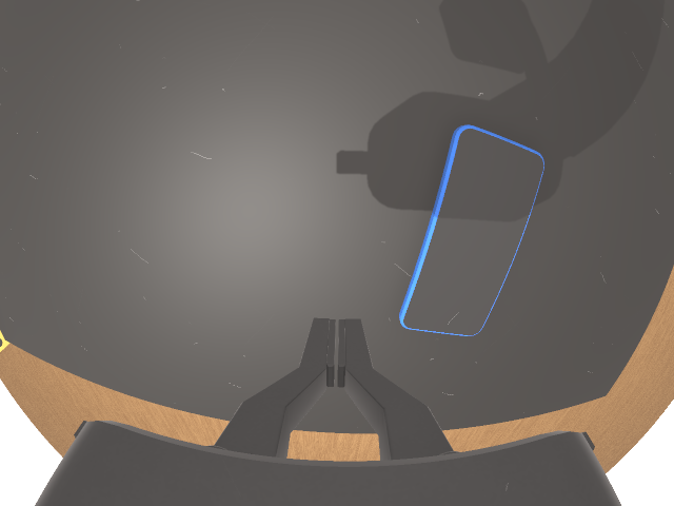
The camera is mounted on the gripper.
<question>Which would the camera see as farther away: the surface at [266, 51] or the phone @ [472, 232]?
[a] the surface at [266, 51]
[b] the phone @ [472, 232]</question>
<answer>[b]</answer>
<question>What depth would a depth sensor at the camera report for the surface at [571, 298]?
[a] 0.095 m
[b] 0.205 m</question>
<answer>[b]</answer>
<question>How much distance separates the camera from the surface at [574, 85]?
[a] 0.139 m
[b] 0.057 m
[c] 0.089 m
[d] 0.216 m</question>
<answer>[a]</answer>
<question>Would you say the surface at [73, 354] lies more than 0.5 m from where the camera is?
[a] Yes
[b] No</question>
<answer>[b]</answer>
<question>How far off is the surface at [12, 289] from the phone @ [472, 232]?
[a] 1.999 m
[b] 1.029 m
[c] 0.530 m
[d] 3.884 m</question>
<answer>[c]</answer>
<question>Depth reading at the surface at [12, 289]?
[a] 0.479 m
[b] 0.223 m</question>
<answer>[b]</answer>
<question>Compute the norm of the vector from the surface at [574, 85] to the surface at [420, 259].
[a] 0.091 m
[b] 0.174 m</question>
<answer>[b]</answer>
